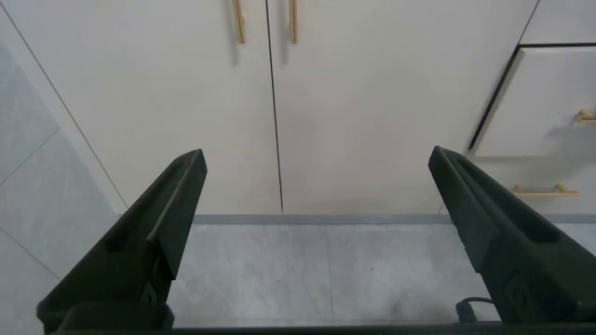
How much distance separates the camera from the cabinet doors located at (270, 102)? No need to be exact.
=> roughly 56 cm
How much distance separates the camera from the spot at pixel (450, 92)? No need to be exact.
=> roughly 54 cm
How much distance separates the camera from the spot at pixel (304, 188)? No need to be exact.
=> roughly 72 cm
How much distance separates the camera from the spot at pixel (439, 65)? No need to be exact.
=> roughly 50 cm
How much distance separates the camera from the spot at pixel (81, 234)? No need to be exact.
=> roughly 66 cm
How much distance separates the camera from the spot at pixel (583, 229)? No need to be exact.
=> roughly 86 cm
